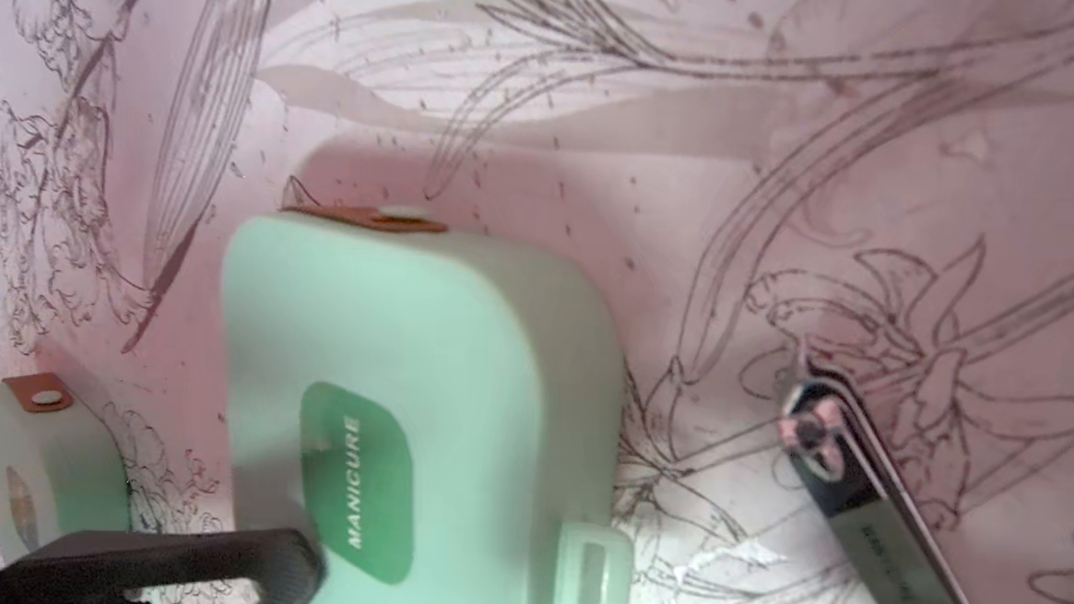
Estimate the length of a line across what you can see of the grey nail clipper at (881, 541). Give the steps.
Actual size ~ 1.2 cm
Opposite edges: (849, 559), (922, 520)
Apparent size = sqrt((922 - 849)**2 + (559 - 520)**2) = 83 px
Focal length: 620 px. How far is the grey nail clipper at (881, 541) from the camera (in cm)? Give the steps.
Distance from the camera = focal length * actual size / apparent size = 620 * 1.2 / 83 = 9.0 cm
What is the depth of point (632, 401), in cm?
12.7
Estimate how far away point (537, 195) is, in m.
0.13
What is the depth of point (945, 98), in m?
0.09
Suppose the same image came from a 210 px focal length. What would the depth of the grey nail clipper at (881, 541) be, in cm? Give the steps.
Distance from the camera = focal length * actual size / apparent size = 210 * 1.2 / 83 = 3.0 cm
